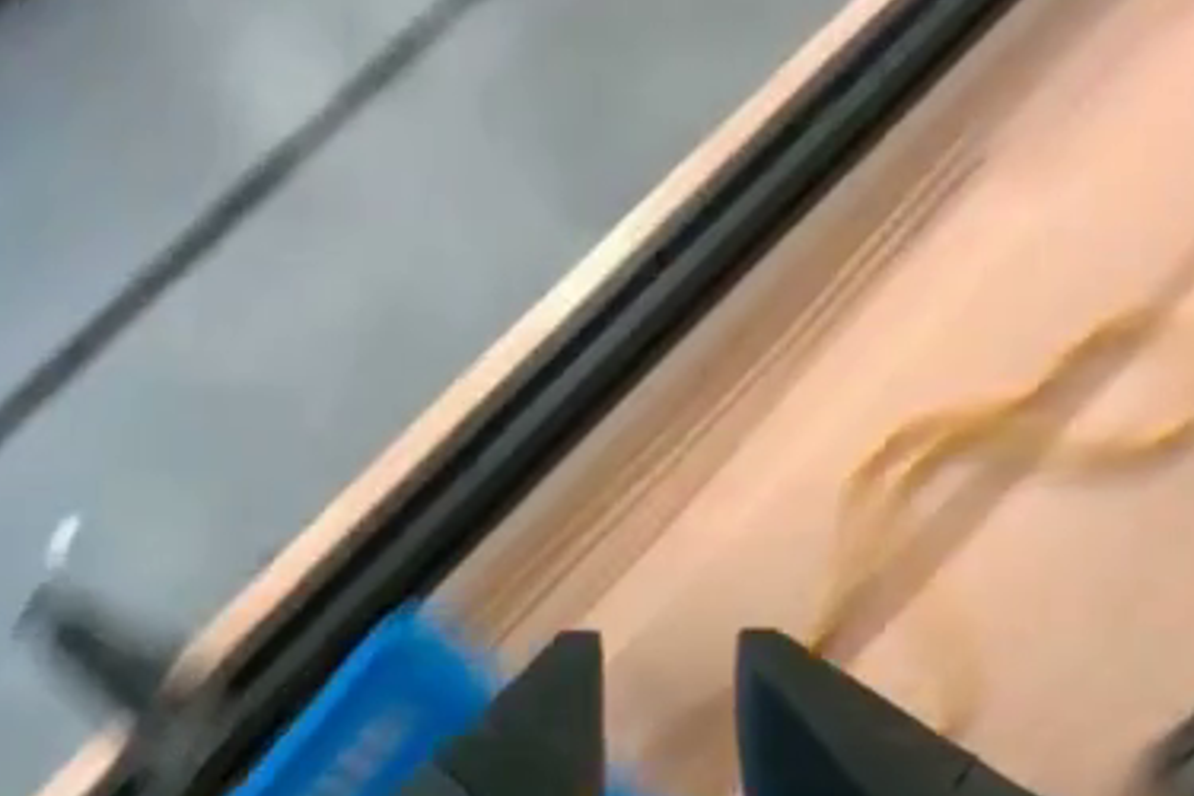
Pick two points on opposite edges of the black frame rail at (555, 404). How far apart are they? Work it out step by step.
Real size ≈ 2.5 cm
Edge pixels: (520, 369), (585, 434)
Apparent size = √((585 − 520)² + (434 − 369)²) = 92 px
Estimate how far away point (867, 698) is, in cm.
8.7
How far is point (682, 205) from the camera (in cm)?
28.7
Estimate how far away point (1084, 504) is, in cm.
23.9
